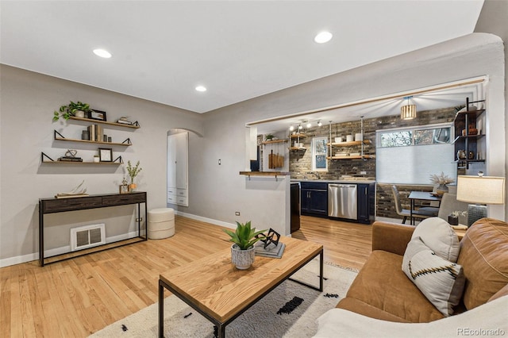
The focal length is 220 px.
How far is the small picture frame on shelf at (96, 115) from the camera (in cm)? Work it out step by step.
Edges: (88, 113), (106, 116)
Physical span ≈ 30.9 cm
Apparent span = √((106 - 88)² + (116 - 113)²) = 18 px
Depth = focal length × physical span / apparent span = 220 × 30.9 / 18 = 377.7 cm
